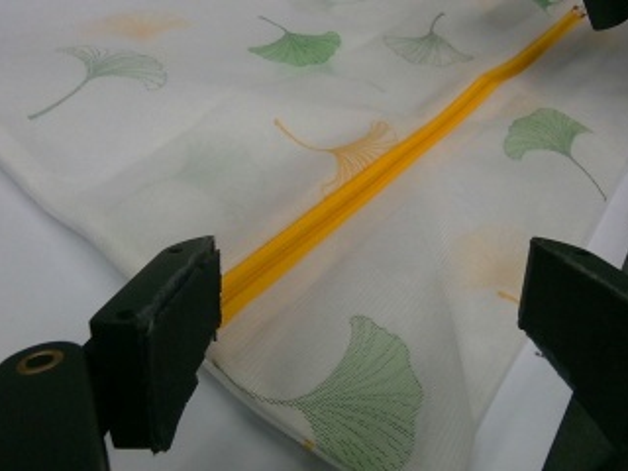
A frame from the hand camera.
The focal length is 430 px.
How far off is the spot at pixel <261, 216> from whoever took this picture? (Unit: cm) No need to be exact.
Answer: Close to 17cm.
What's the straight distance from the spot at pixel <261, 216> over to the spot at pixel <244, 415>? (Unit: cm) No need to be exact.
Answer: approx 7cm
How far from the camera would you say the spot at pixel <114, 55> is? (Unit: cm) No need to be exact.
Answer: Estimated at 22cm.
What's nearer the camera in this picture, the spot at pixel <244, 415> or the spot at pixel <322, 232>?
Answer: It's the spot at pixel <244, 415>.
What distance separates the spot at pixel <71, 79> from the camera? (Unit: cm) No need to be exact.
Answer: 21cm or so.
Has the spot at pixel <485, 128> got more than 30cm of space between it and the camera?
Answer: No
